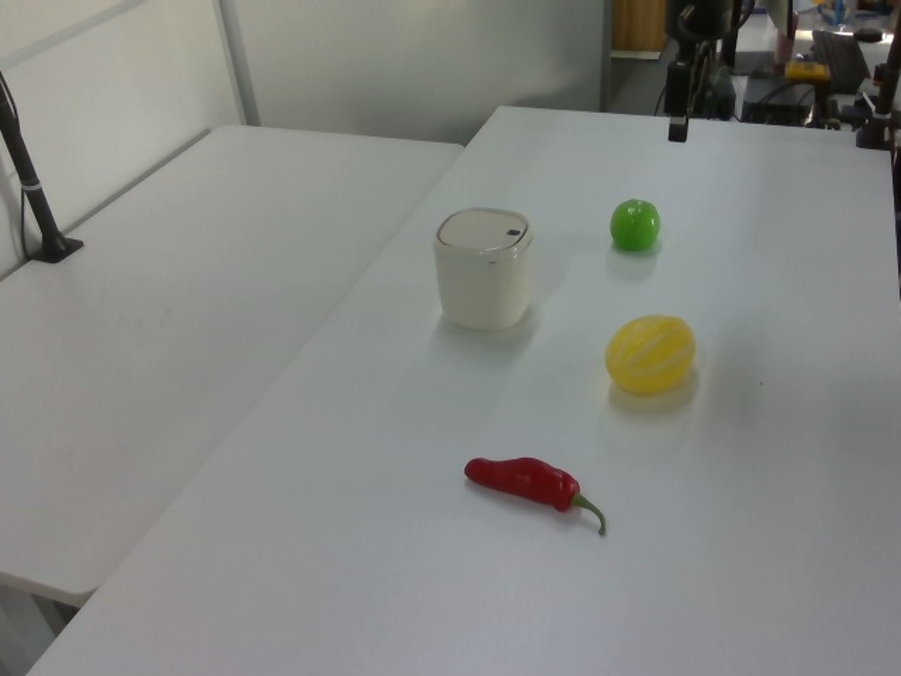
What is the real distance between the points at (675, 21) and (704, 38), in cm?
3.8
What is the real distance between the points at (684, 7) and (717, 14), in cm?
3.6
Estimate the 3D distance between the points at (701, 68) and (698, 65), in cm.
0.5
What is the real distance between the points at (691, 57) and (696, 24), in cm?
3.6
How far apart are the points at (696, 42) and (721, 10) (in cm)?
4.2
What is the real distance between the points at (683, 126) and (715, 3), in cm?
14.0
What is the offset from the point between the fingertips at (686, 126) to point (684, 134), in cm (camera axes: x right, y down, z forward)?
-1.2, 2.0, -3.9
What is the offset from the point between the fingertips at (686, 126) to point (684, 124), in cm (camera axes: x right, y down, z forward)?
-1.4, 1.0, -4.7
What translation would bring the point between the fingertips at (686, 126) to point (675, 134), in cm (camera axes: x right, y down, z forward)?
-2.4, 2.0, -3.9
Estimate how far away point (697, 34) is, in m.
0.96
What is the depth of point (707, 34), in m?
0.96
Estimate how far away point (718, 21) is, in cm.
95.5
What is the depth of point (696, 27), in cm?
95.8
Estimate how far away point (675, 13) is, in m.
0.96
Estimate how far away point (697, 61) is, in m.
0.99
